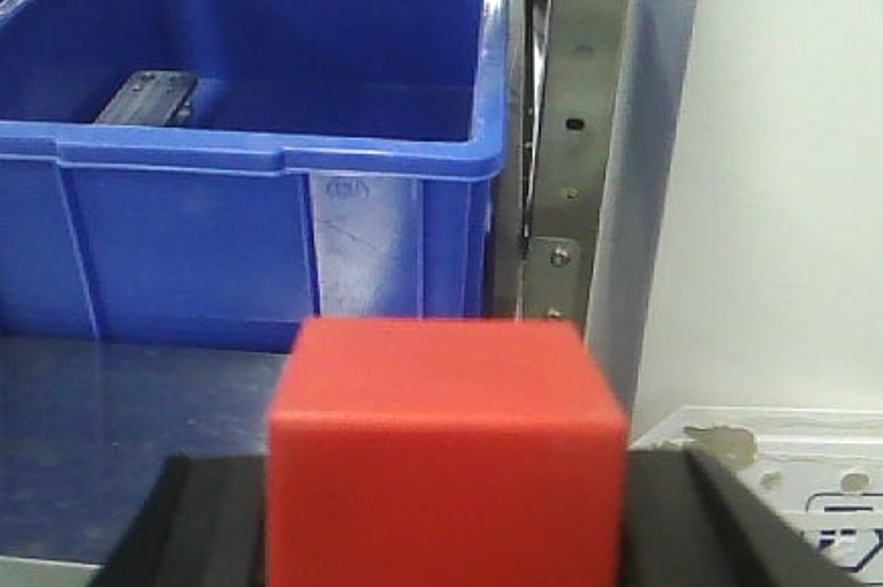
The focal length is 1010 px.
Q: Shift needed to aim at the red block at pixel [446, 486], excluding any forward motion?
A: Right: 0.0 inches and up: 0.8 inches.
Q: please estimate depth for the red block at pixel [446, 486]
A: 3.5 inches.
